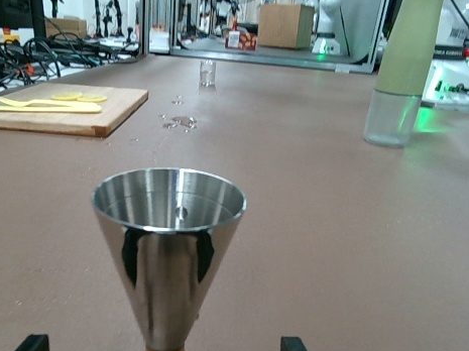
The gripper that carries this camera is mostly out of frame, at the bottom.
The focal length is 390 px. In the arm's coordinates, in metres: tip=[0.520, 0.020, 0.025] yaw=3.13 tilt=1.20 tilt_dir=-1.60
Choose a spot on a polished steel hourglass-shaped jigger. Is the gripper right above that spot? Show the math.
Polished steel hourglass-shaped jigger: at (166, 293)
Spot straight below the gripper: (166, 343)
Error right in the picture: about 0.000 m
Error up in the picture: about -0.028 m, ignoring height (the point only appears above the landing spot because of the viewpoint)
Picture right, in the arm's axes = (cos(yaw), sin(yaw)) = (cos(3.13), sin(3.13)) = (-1.000, 0.012)
Picture up, in the arm's axes = (-sin(yaw), cos(yaw)) = (-0.012, -1.000)
Move = error right * picture right + error up * picture up = 0.000 * (-1.000, 0.012) + (-0.028) * (-0.012, -1.000) = (0.000, 0.028) m
Goal = tip + move = (0.520, 0.020) + (0.000, 0.028) = (0.520, 0.048) m
Length of the move = sqrt(0.000^2 + 0.028^2) = 0.028 m
Lined up (within 0.02 m)? 0.028 >= 0.02, so no
